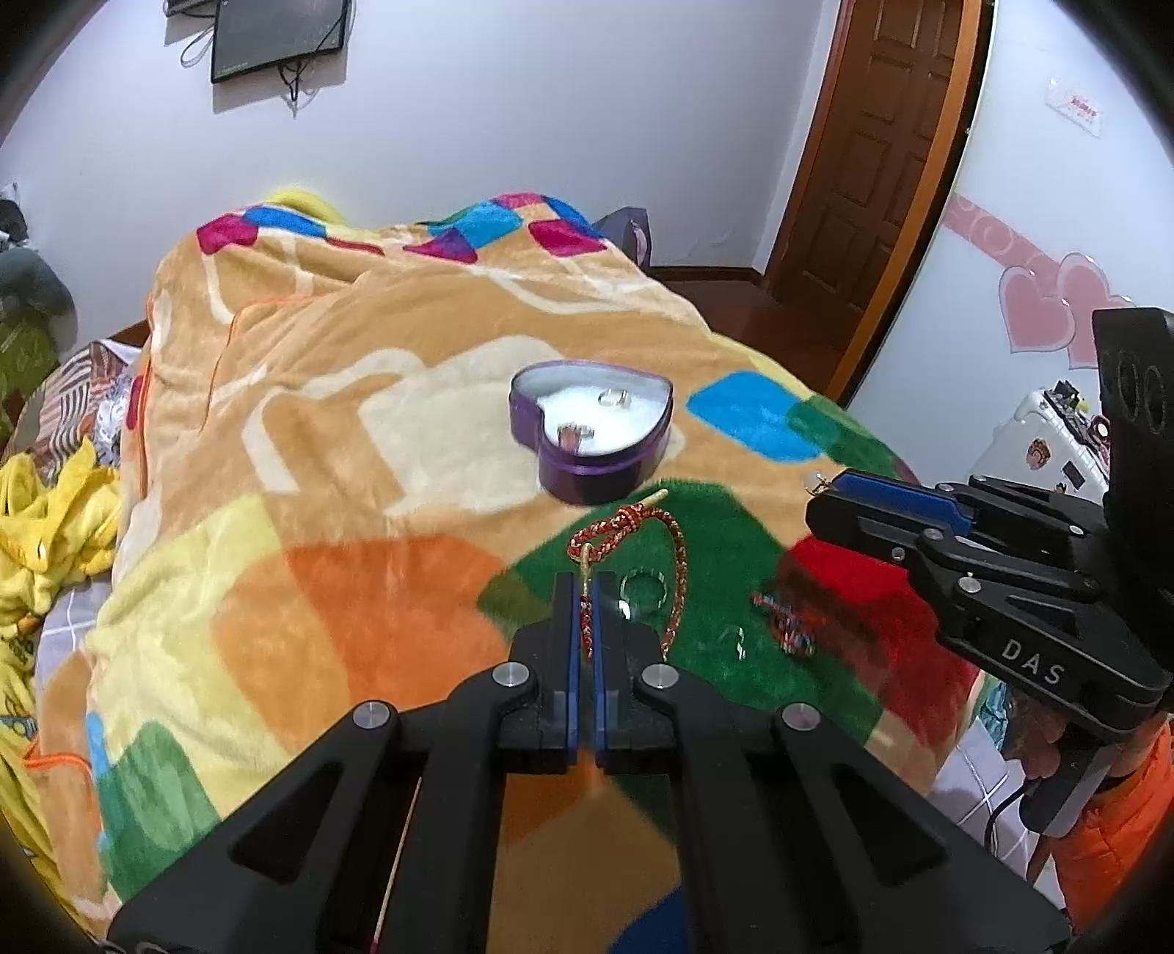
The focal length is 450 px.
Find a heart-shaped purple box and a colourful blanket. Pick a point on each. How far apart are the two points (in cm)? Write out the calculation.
Heart-shaped purple box: pixel (577, 478), depth ≈ 23.2 cm
Colourful blanket: pixel (344, 528), depth ≈ 18.9 cm
Gap in the image plane ≈ 11.1 cm
Depth gap = 23.2 − 18.9 = 4.3 cm
Total distance = √(gap in the image plane² + depth gap²) = √(11.1² + 4.3²) = 11.9 cm
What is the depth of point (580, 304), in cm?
40.0
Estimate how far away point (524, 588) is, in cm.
20.2
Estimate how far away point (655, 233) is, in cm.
170.7
